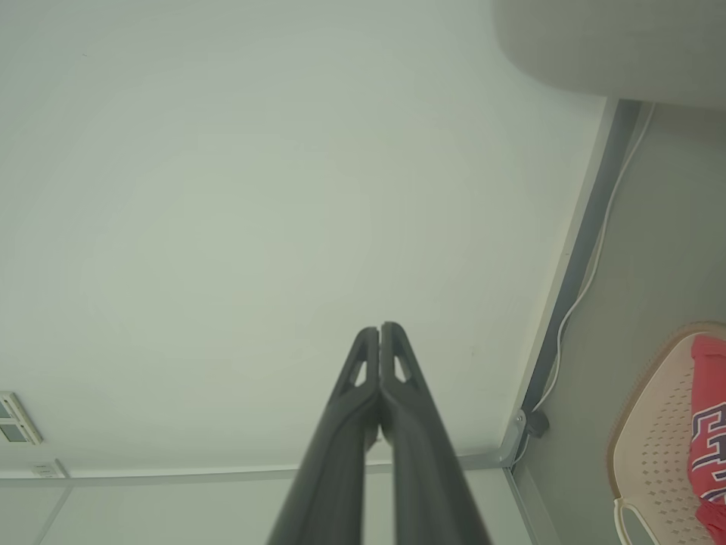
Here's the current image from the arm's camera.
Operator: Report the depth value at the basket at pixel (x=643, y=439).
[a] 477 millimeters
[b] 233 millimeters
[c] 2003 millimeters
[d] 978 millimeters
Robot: a
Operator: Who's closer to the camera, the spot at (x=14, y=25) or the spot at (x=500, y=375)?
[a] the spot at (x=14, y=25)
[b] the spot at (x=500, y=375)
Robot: a
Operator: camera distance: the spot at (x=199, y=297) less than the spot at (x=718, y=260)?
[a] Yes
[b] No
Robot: b
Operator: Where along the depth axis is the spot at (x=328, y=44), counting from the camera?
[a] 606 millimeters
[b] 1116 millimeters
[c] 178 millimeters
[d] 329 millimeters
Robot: a
